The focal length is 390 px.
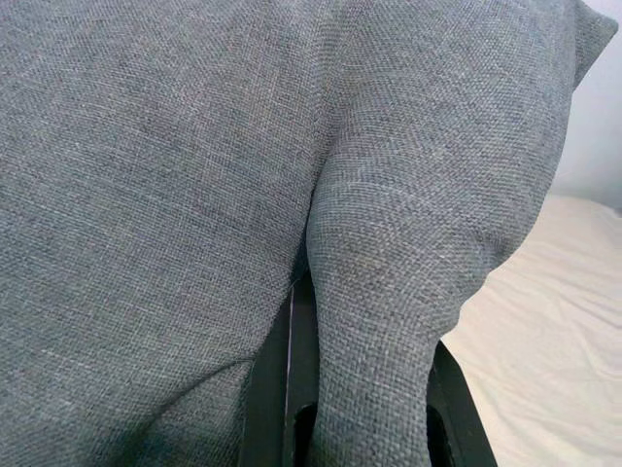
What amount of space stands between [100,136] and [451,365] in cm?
8.2

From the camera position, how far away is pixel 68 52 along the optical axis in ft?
0.29

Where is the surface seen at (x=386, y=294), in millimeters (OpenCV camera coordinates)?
(12, 11, 65)

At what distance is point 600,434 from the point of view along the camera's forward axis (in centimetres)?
44.9

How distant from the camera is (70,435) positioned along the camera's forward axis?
2.66 inches

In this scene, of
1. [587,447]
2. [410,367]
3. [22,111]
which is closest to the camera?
[410,367]

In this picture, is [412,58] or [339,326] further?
[412,58]

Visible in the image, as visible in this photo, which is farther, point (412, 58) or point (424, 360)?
point (412, 58)

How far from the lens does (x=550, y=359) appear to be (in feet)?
1.72

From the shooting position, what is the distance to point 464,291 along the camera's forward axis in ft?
0.24

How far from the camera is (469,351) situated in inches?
20.23

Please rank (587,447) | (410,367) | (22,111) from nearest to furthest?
(410,367) → (22,111) → (587,447)

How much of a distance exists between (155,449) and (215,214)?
0.156 ft

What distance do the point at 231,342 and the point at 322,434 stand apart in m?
0.03

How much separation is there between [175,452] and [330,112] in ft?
0.27

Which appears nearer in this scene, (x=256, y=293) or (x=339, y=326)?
(x=339, y=326)

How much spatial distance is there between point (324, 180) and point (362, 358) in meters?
0.04

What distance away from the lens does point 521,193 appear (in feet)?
0.28

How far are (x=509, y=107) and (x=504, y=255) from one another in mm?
34

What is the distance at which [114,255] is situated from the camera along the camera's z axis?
7.8 cm

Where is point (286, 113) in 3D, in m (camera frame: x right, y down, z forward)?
(-0.006, -0.029, 0.098)

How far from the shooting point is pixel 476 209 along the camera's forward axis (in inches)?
3.02

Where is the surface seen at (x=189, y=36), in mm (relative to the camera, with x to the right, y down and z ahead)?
(-29, -46, 94)
